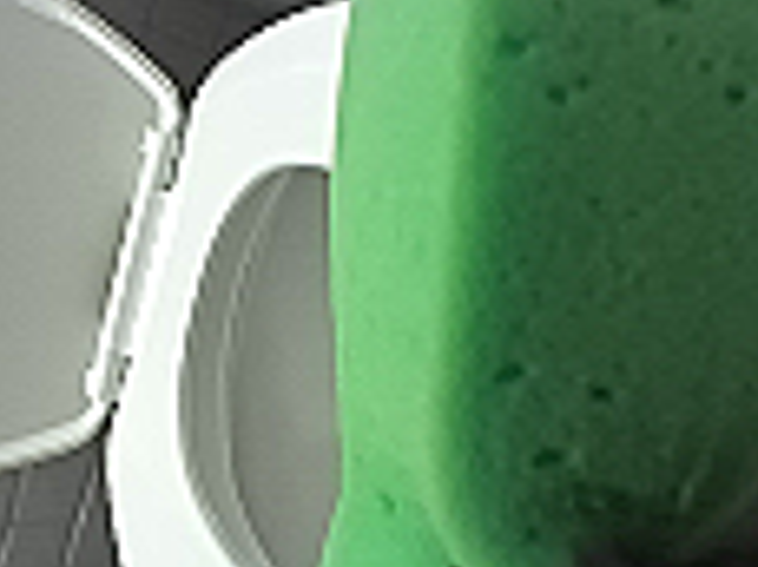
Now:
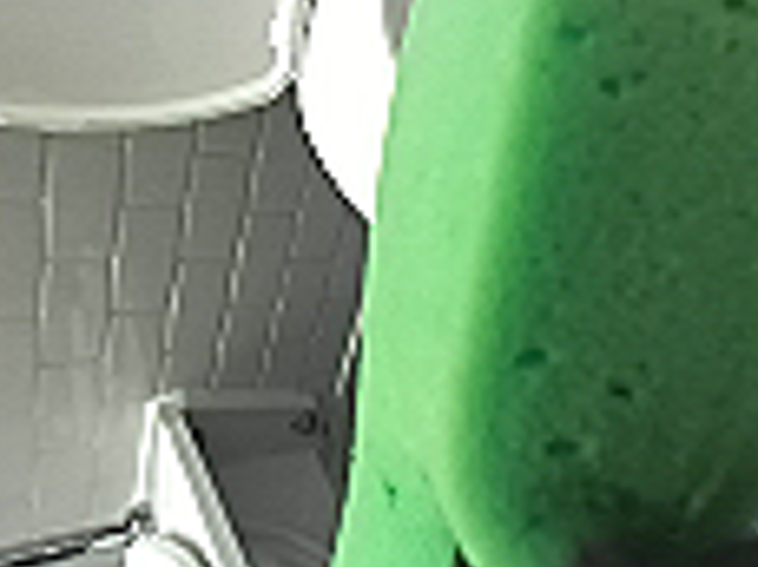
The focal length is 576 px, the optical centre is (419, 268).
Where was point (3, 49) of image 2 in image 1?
out of view
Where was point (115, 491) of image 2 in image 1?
out of view
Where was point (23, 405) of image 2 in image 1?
out of view
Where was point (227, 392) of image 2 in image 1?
out of view
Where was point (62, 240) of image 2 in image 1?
out of view
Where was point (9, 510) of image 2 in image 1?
out of view
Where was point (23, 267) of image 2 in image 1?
out of view
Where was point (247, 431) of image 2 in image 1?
out of view
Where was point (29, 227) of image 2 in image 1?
out of view
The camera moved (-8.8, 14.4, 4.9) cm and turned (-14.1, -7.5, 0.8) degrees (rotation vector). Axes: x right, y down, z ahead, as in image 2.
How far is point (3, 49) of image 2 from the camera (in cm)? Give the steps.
Match in image 1: out of view, so can't triangulate
Depth by eye ~ 36.4 cm
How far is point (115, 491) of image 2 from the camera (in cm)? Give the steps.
Match in image 1: out of view, so can't triangulate
Depth by eye ~ 88.3 cm
